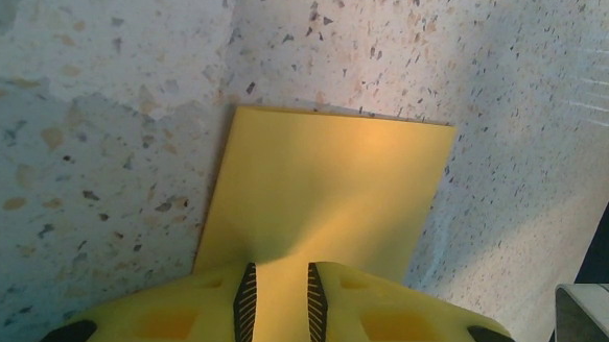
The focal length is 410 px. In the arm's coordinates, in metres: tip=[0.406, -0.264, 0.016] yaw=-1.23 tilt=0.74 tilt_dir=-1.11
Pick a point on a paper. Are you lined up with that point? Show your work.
Paper: at (337, 194)
Going straight down, the gripper lands at: (267, 270)
Offset right in the picture ≈ 0.023 m
Offset up in the picture ≈ 0.012 m
Picture right, in the arm's axes = (cos(yaw), sin(yaw)) = (cos(-1.23), sin(-1.23)) = (0.334, -0.942)
Picture up, in the arm's axes = (-sin(yaw), cos(yaw)) = (0.942, 0.334)
Move = offset right · picture right + offset up · picture up = 0.023 · (0.334, -0.942) + 0.012 · (0.942, 0.334) = (0.019, -0.018) m
Goal = tip + move = (0.406, -0.264) + (0.019, -0.018) = (0.425, -0.282) m
Length of the move = √(0.019² + (-0.018)²) = 0.026 m
Lined up (within 0.02 m)? 0.026 ≥ 0.02, so no
